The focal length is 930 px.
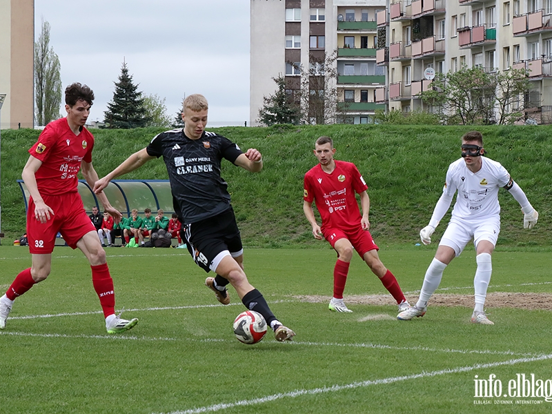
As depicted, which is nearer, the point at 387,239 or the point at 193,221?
the point at 193,221

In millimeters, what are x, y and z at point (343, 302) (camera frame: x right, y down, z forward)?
(843, 1185, 11480)

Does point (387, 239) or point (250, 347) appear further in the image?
point (387, 239)

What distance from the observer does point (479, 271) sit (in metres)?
9.79

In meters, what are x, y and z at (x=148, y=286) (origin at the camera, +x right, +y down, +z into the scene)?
(-1.99, 1.24, 14.49)

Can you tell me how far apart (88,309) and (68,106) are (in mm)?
3040

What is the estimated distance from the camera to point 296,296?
12876 mm

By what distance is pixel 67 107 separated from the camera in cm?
884

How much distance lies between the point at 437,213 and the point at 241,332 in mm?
3470

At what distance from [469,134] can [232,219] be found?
9.60 ft

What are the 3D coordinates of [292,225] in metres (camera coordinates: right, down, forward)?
(0.66, 0.71, 35.88)

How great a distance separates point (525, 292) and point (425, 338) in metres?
5.59

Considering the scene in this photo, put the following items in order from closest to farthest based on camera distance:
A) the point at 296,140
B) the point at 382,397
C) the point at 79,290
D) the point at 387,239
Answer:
the point at 382,397 < the point at 79,290 < the point at 387,239 < the point at 296,140

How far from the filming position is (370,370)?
21.2 ft

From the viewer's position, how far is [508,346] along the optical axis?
770cm

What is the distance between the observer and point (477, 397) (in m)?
5.54

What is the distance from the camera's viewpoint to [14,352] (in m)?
7.38

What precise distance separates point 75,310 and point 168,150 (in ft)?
10.7

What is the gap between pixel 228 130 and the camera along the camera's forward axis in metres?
48.1

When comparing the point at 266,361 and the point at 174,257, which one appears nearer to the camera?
the point at 266,361

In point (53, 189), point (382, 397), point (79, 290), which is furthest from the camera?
point (79, 290)

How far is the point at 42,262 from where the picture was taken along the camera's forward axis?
8867 millimetres

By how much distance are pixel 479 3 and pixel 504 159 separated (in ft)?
93.1
